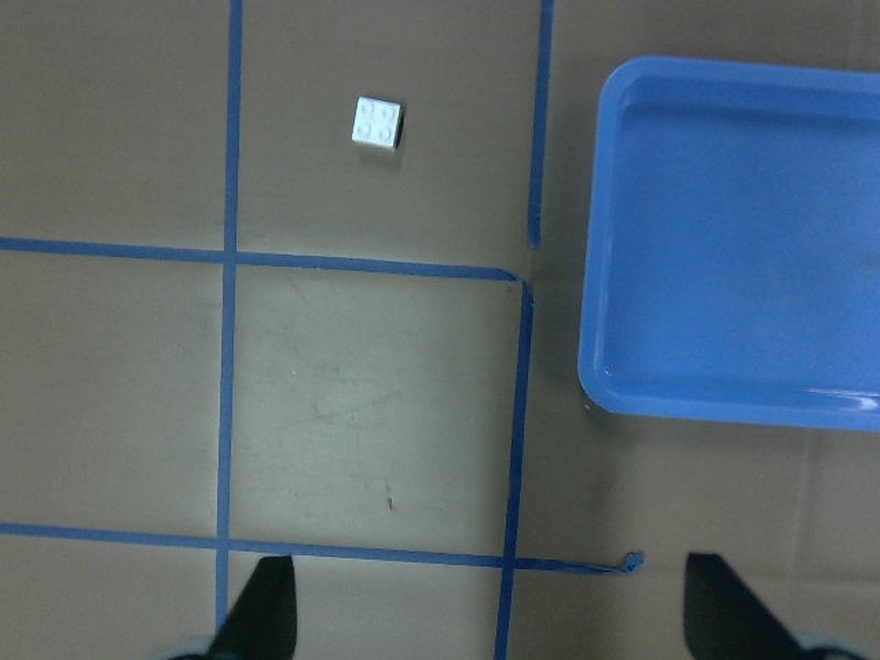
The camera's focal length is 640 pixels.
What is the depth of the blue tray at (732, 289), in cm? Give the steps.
Actual span ~ 26.0 cm
Edges: (727, 419), (752, 65)
Span in pixels = sqrt((752 - 727)**2 + (419 - 65)**2) = 355 px
Distance = focal length * actual span / span in pixels = 640 * 26.0 / 355 = 46.9 cm
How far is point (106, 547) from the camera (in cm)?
53.4
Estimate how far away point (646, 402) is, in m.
0.487
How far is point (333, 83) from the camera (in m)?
0.488
